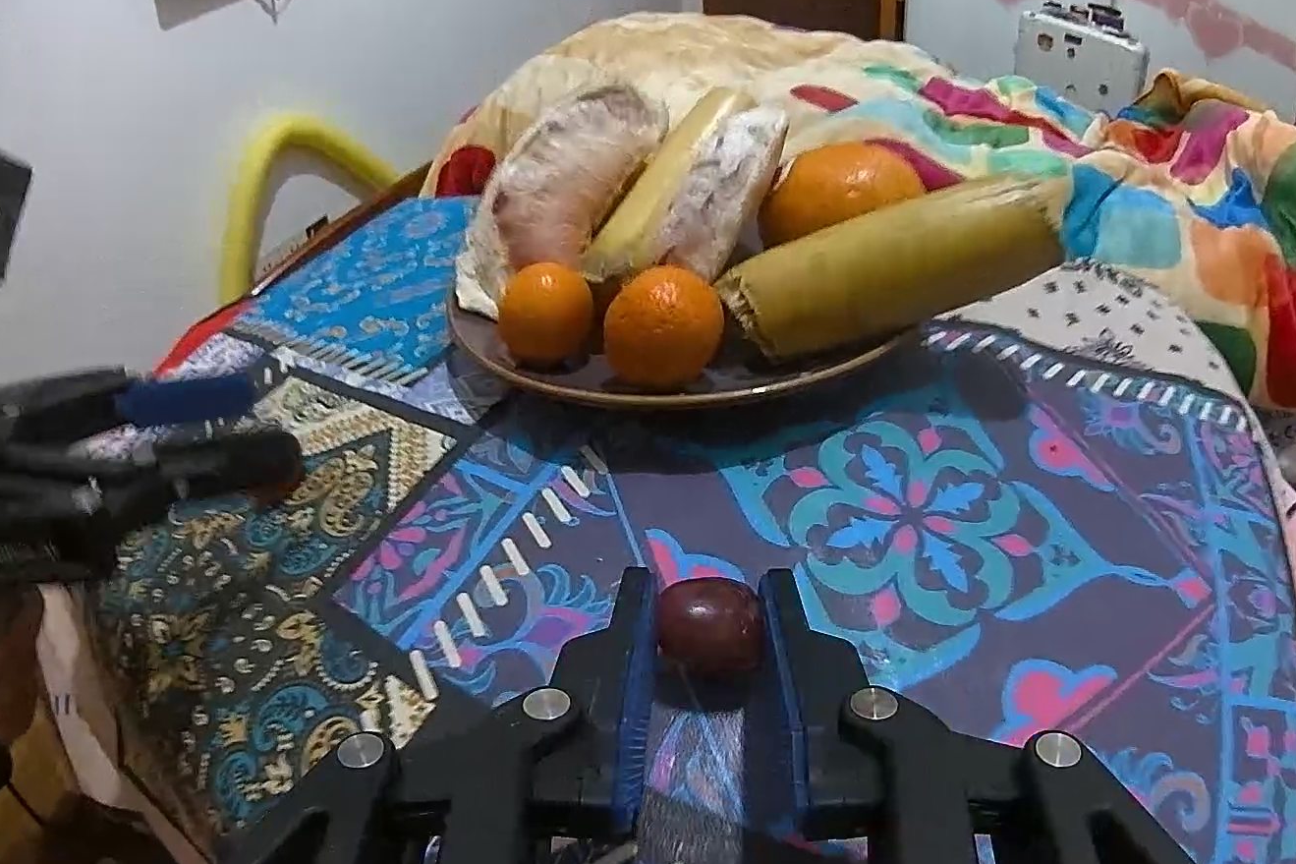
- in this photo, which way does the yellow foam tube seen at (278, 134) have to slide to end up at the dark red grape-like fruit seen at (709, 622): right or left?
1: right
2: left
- 1: right
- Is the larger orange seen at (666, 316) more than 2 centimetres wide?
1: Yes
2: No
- 1: Yes
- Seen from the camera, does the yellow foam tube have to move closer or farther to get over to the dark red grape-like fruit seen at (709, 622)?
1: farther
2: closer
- 2: closer
